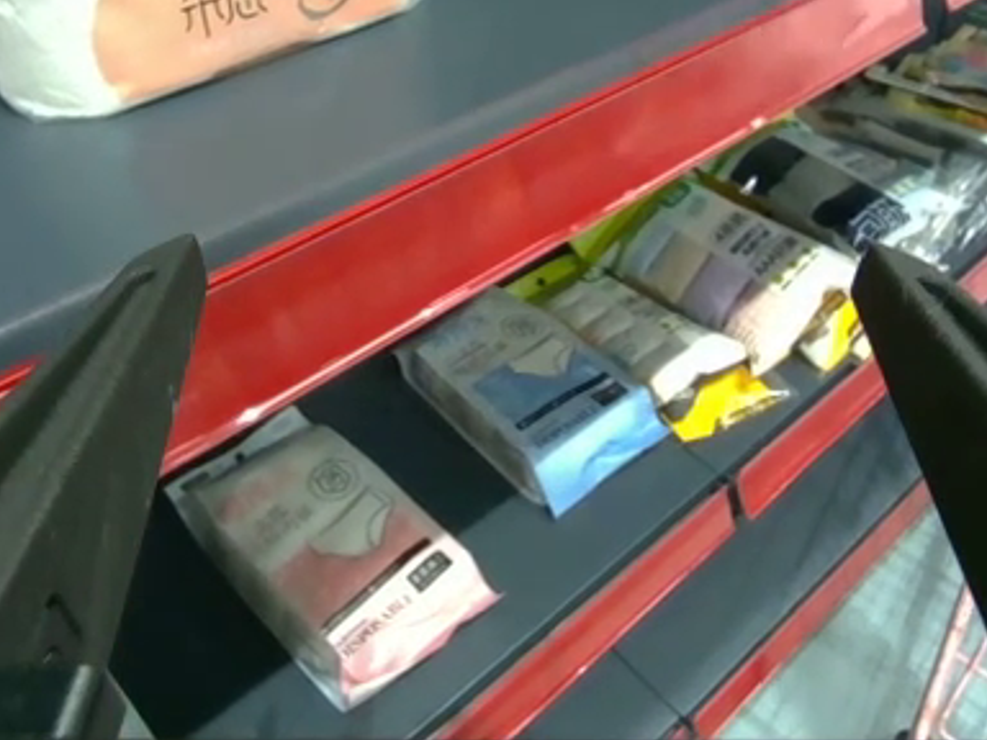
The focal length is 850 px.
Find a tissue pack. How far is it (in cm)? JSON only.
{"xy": [528, 391], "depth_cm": 68.0}
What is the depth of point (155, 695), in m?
0.564
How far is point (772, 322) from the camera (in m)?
0.721
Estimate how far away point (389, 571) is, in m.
0.573
